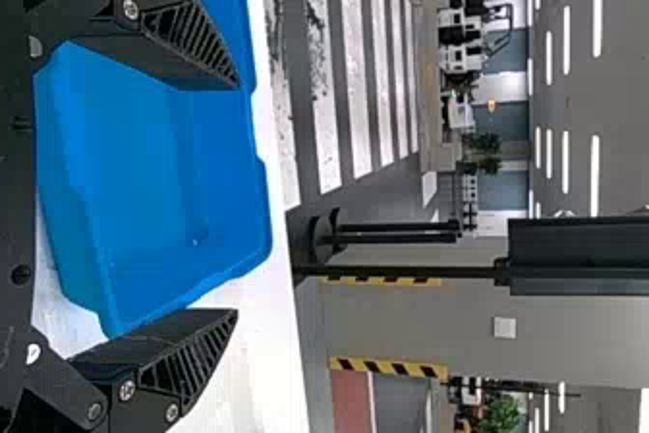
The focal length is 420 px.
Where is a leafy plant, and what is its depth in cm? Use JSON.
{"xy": [501, 406], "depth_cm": 917.6}
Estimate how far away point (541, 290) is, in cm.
179.0
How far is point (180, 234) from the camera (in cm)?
46.4
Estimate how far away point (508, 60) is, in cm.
1088.0
